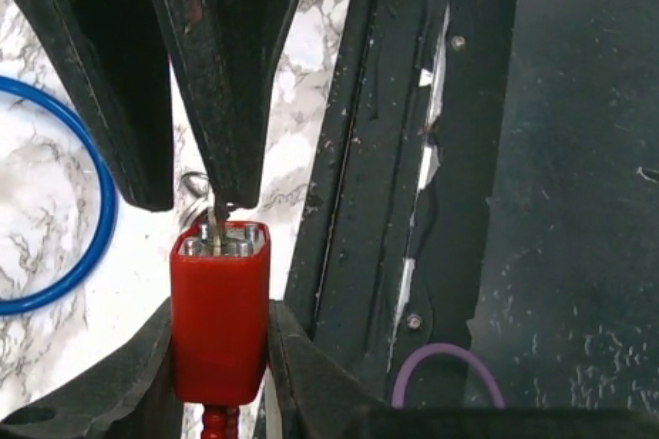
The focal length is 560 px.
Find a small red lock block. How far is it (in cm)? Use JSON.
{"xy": [221, 292], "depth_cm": 10.3}
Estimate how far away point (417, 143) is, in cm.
46.1
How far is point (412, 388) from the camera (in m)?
0.429
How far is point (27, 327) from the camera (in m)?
0.422
